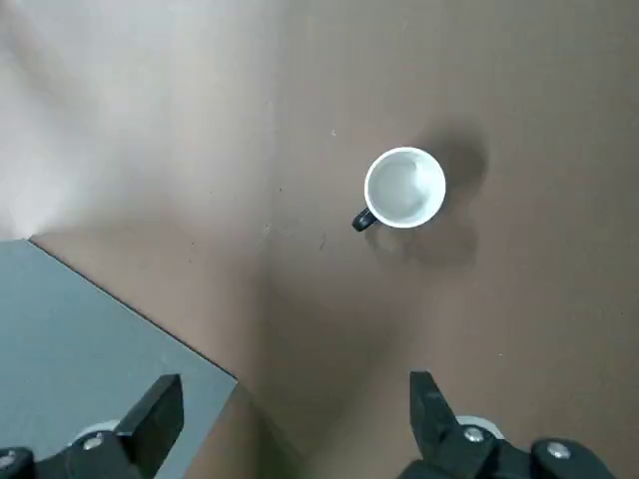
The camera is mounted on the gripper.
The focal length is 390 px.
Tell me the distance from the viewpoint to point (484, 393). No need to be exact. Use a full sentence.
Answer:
In this image, the depth of point (484, 393) is roughly 0.57 m.
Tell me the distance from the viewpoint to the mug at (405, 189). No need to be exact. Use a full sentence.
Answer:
In this image, the depth of the mug at (405, 189) is roughly 0.54 m.
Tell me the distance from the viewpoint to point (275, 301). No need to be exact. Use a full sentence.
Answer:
In this image, the depth of point (275, 301) is roughly 0.58 m.
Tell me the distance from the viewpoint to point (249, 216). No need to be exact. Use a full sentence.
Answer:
In this image, the depth of point (249, 216) is roughly 0.56 m.
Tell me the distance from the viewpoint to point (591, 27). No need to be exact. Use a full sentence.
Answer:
In this image, the depth of point (591, 27) is roughly 0.49 m.
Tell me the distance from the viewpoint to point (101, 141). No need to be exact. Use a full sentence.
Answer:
In this image, the depth of point (101, 141) is roughly 0.57 m.
